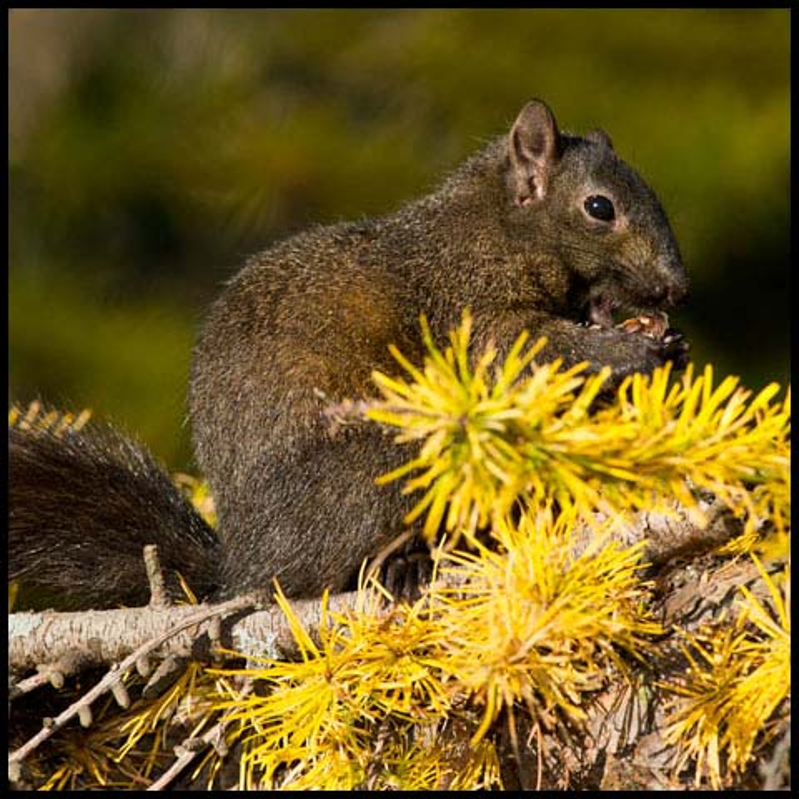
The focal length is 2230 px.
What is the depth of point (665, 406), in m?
0.64
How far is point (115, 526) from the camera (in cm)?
85.0
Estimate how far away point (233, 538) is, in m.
0.83
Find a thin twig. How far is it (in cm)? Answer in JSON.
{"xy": [122, 669], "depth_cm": 72.9}
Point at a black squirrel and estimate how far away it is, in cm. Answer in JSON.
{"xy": [328, 350], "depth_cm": 83.1}
